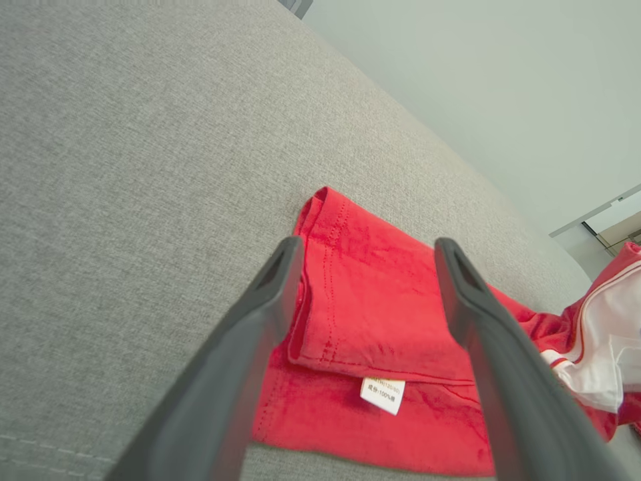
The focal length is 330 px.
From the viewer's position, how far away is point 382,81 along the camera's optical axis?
2.337ft

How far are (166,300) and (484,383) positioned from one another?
0.133 meters

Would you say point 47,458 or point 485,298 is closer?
point 485,298

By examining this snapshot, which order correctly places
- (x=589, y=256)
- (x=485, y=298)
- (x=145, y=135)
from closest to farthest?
(x=485, y=298) → (x=145, y=135) → (x=589, y=256)

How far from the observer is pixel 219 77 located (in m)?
0.222

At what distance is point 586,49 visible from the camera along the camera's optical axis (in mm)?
580

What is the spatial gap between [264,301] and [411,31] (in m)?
0.741

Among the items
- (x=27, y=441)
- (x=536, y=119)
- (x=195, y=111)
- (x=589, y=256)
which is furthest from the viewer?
(x=589, y=256)

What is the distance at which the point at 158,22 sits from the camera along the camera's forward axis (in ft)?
0.717

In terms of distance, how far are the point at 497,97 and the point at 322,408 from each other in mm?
770

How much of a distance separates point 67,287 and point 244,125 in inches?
5.10

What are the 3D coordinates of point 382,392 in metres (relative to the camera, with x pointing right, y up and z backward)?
(0.033, -0.079, -0.169)

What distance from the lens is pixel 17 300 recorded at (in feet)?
0.421

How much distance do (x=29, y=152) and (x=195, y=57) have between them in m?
0.120

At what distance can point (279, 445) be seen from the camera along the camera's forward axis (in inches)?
5.92

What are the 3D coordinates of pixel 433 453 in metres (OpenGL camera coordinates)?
(0.067, -0.127, -0.189)

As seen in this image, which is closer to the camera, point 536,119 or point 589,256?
point 536,119

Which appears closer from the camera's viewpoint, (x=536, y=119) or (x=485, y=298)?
(x=485, y=298)

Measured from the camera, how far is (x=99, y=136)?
0.162m

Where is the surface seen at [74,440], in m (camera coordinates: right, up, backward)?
(-0.090, -0.074, -0.127)

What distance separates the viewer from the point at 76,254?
5.55 inches

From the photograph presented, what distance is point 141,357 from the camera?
14.2cm
